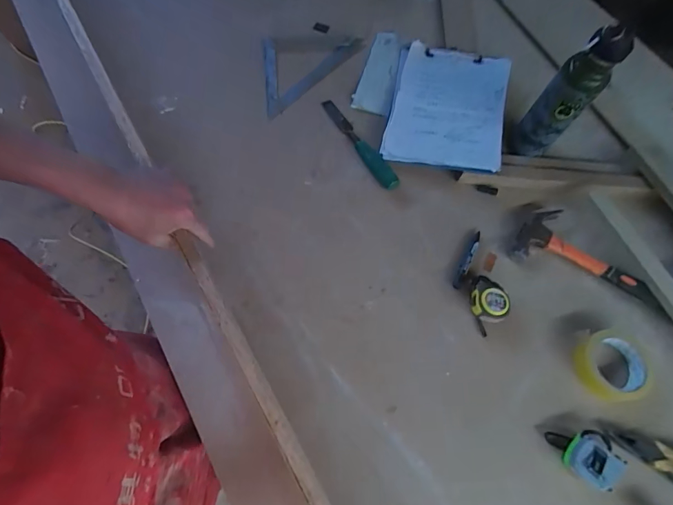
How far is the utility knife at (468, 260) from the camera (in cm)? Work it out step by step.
Edge pixels: (478, 230), (455, 288)
Physical size across the line of sight: about 10.2 cm
Size in pixels = sqrt((478 - 455)^2 + (288 - 230)^2) = 62 px
Focal length: about 380 px
Depth = focal length * physical size / size in pixels = 380 * 10.2 / 62 = 62.5 cm
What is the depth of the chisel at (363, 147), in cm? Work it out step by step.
Edge pixels: (328, 100), (394, 188)
Physical size across the line of sight: about 20.3 cm
Size in pixels = sqrt((394 - 328)^2 + (188 - 100)^2) = 110 px
Depth = focal length * physical size / size in pixels = 380 * 20.3 / 110 = 70.1 cm
